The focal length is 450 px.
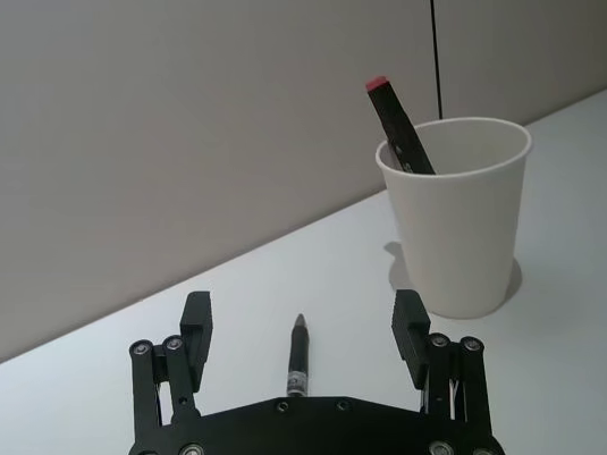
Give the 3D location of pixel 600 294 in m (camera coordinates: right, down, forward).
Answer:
(0.193, 0.043, 0.296)

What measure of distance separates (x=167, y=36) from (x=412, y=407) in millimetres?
309

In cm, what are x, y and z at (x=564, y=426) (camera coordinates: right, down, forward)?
(13.0, 9.9, 22.8)

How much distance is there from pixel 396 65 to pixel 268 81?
0.138m

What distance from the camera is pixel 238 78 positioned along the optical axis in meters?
0.373

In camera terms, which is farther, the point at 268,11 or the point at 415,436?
the point at 268,11

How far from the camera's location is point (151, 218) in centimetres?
38.4

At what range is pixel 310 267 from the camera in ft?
1.288

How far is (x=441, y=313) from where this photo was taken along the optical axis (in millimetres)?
308

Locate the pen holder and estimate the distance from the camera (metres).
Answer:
(458, 224), 0.257 metres

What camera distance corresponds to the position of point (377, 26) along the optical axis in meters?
0.413

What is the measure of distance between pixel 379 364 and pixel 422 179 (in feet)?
0.395

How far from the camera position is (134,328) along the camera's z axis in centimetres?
37.0

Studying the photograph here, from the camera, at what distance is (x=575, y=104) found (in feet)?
1.861

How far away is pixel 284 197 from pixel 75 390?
240 millimetres

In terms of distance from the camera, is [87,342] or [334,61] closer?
[87,342]

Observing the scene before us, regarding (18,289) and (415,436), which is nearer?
(415,436)

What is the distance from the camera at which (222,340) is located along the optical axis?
336 mm
